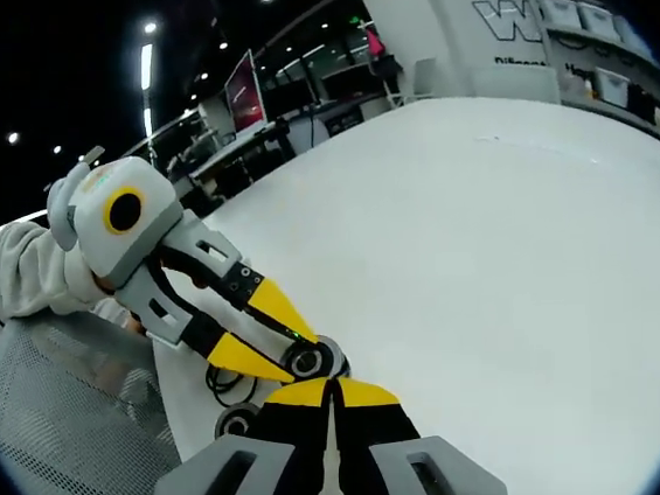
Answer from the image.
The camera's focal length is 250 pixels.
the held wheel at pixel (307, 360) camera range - 5 inches
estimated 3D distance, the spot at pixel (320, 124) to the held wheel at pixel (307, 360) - 77 inches
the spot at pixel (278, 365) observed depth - 5 inches
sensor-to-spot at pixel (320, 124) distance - 71 inches
